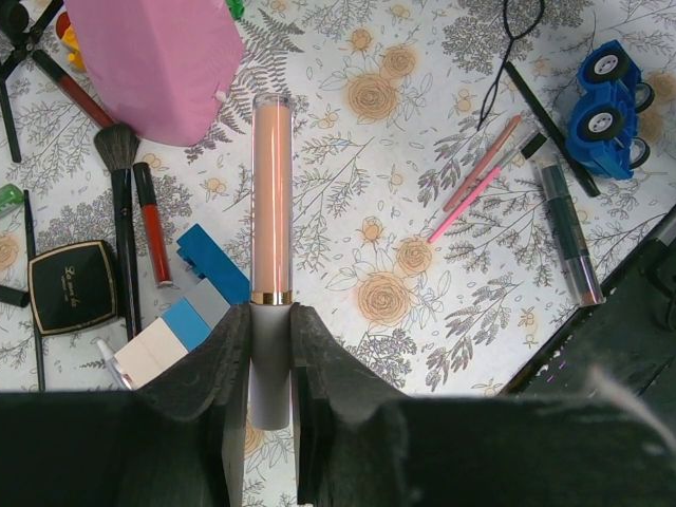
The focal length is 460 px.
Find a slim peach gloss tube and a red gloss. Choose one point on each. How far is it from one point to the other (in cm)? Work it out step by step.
Slim peach gloss tube: pixel (273, 126), depth ≈ 14.3 cm
Red gloss: pixel (148, 210), depth ≈ 36.0 cm
Gap in the image plane ≈ 10.4 cm
Depth gap = 36.0 − 14.3 = 21.7 cm
Straight-line distance = √(gap in the image plane² + depth gap²) = √(10.4² + 21.7²) = 24.1 cm
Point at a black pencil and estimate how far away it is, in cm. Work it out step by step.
Pixel: (584, 179)
Edge pixels: (506, 61), (596, 196)
Size in the image = √((596 − 506)² + (196 − 61)²) = 162 px
Actual size ≈ 13.4 cm
Depth = focal length × actual size / size in the image = 460 × 13.4 / 162 = 38.0 cm
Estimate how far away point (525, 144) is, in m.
0.371
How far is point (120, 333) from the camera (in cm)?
35.1
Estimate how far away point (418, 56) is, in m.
0.392
